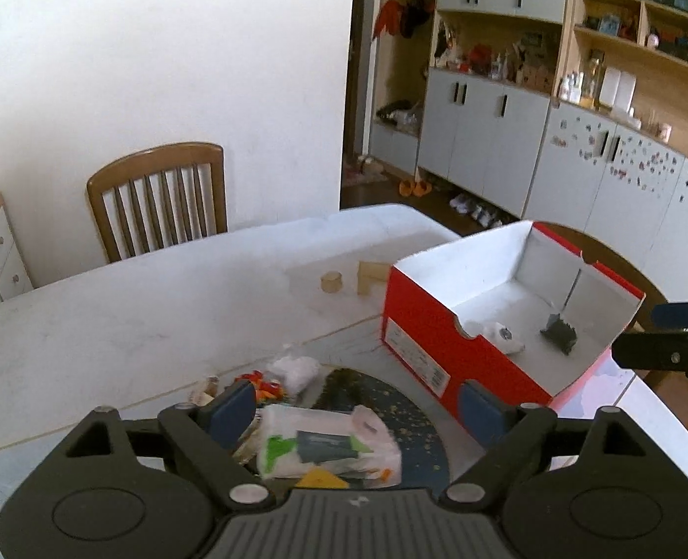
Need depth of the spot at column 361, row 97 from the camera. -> 294.1cm from the camera.
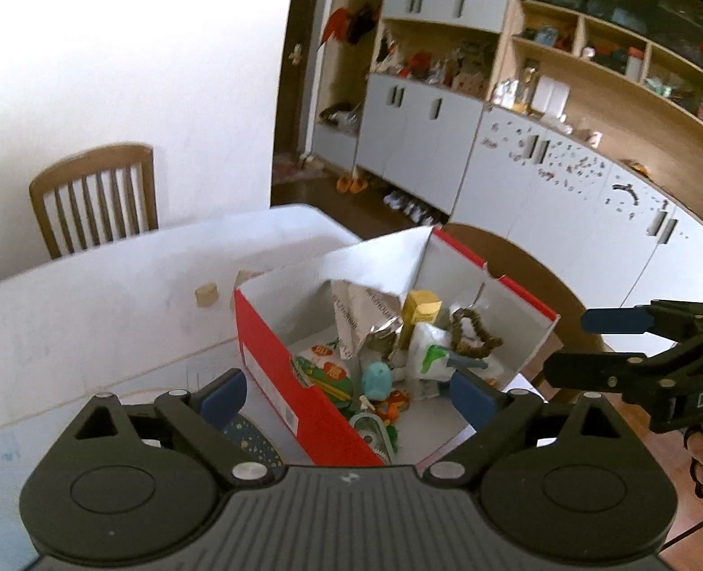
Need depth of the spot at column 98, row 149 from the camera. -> 77.5cm from the camera.
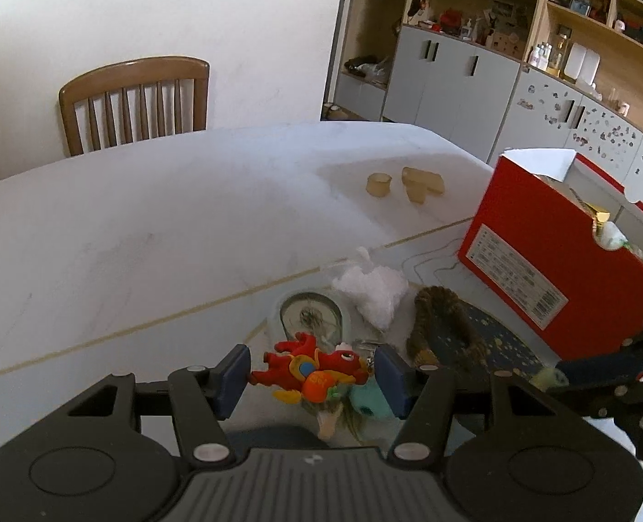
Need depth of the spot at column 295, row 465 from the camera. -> 5.2cm from the camera.
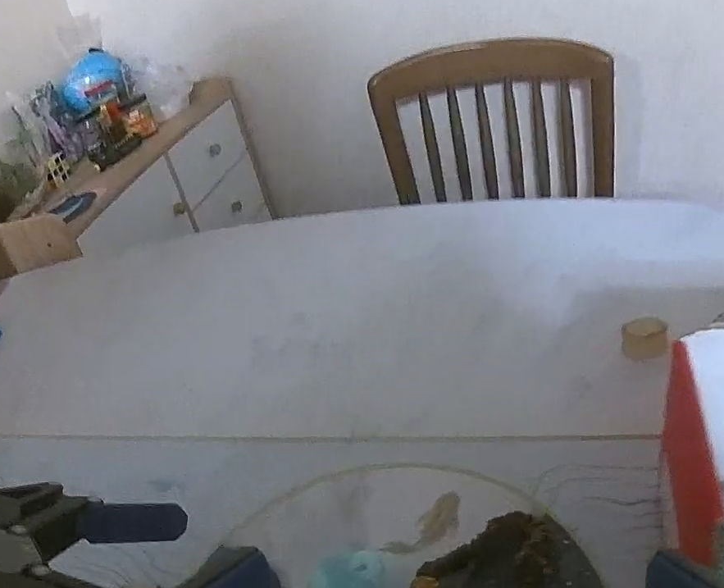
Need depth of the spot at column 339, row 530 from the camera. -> 32.8cm from the camera.
